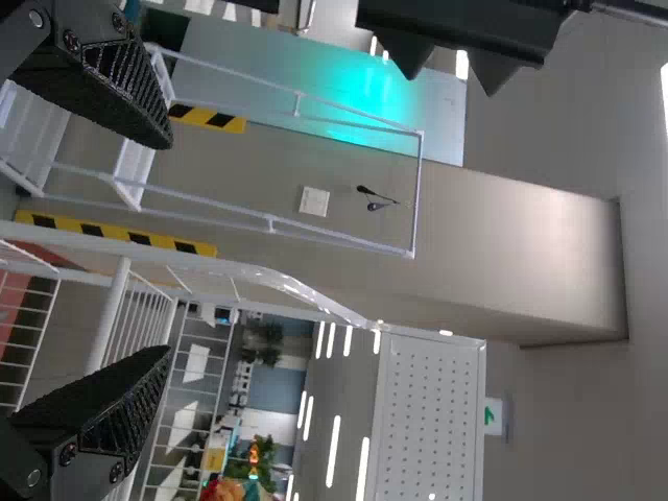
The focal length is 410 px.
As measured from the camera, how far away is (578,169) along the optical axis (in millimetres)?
2441

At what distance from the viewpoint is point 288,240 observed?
175.6cm

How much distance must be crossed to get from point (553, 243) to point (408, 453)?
1649 millimetres

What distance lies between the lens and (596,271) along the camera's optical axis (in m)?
1.952

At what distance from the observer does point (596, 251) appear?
1987mm

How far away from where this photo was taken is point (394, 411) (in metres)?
0.657

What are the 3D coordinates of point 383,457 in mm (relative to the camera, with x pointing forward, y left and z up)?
(637, -79, -330)

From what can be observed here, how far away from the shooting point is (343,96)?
2.042 meters

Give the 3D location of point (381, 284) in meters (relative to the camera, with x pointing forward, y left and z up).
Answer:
(1.765, -0.207, -0.163)

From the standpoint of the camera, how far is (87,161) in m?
1.719

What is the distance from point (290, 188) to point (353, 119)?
46.4 centimetres

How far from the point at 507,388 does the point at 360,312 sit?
1.209 m

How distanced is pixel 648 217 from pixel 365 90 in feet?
4.911

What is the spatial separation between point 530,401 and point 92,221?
2515 mm

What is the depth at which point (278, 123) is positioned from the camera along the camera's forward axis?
1.904 meters

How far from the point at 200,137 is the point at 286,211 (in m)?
0.514

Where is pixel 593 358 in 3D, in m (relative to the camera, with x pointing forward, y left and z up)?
(2.080, -1.332, -0.575)

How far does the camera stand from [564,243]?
196.7cm
